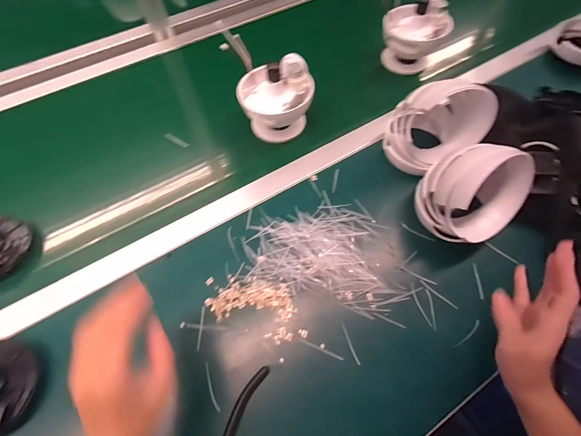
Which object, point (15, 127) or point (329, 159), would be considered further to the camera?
point (15, 127)

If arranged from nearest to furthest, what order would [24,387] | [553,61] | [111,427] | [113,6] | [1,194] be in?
[111,427]
[24,387]
[553,61]
[1,194]
[113,6]

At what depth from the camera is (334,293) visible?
381 mm

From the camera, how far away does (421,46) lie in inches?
19.59

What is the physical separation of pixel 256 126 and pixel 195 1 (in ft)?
2.238

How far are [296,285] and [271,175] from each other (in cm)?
19.3

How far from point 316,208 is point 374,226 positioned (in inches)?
3.55

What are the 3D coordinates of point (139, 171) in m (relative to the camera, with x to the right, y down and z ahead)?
(-0.523, -0.161, 1.014)

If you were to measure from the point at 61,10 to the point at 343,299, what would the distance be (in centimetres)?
126.2

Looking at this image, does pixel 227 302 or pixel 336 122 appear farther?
pixel 336 122

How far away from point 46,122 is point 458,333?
1055 mm

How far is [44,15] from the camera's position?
96.8 cm

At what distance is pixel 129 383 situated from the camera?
21.6cm

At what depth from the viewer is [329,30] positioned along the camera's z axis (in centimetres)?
77.6

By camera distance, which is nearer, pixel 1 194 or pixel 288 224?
pixel 288 224

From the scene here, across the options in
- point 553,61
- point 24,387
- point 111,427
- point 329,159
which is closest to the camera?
point 111,427

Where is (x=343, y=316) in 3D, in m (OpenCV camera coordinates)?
(0.067, 0.125, 0.370)

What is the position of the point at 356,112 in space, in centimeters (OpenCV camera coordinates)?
(18.6, -29.8, 82.7)

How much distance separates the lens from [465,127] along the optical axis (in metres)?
0.447

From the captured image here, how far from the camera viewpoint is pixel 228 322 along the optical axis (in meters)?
0.367

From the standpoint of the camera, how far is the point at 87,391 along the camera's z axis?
204 millimetres

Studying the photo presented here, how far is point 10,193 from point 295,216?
31.46 inches

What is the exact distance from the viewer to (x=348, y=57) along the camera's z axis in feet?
2.540
